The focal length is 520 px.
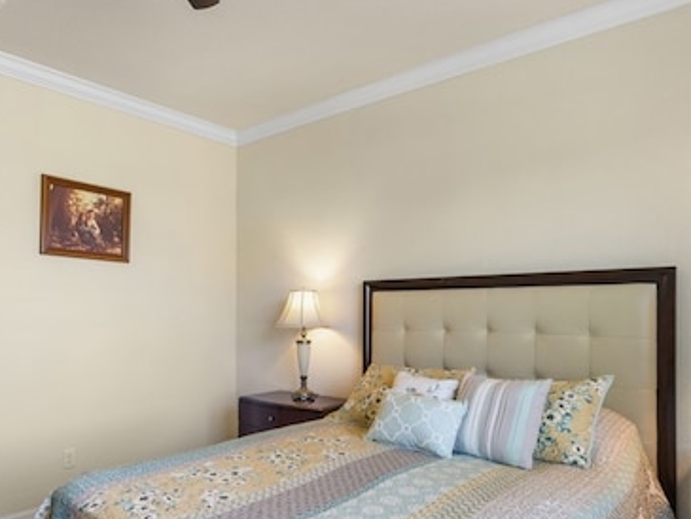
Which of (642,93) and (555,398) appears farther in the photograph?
(642,93)

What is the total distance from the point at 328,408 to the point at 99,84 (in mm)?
2575

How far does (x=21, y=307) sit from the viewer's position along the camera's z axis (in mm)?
2933

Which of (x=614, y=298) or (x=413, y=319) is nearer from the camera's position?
(x=614, y=298)

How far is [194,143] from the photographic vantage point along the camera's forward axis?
4.09 meters

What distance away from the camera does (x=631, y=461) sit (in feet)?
6.81

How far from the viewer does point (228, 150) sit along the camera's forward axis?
437cm

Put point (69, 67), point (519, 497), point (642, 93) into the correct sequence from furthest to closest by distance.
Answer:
point (69, 67), point (642, 93), point (519, 497)

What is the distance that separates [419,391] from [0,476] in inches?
96.4

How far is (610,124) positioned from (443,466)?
1.87 metres

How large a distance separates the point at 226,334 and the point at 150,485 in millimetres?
2599

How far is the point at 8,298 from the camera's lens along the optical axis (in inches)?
113

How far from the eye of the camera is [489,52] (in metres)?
3.10

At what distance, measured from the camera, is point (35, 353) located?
9.72 ft

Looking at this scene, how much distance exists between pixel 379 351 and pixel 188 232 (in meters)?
1.79

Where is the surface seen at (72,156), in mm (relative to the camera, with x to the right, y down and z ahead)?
(-1764, -650, 3287)

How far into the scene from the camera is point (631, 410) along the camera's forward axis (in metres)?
2.45

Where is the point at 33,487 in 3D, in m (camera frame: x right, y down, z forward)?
(-1.90, 1.39, 2.87)

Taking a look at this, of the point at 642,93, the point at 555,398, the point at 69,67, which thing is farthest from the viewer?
the point at 69,67

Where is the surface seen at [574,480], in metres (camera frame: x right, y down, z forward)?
(0.82, 0.80, 1.87)

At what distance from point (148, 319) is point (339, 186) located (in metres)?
1.68

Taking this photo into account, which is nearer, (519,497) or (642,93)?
(519,497)

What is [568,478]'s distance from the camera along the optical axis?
6.21ft
